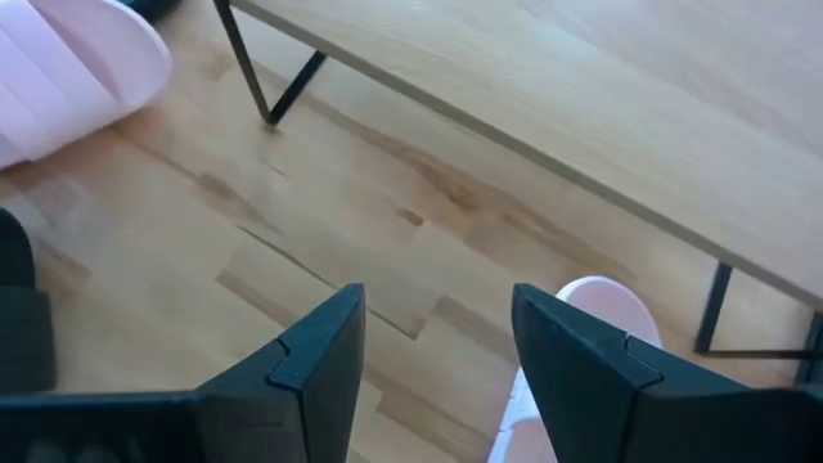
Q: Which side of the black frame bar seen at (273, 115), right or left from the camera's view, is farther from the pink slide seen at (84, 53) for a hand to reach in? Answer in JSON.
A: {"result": "right"}
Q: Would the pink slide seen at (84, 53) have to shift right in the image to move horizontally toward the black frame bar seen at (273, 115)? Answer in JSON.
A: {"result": "yes"}
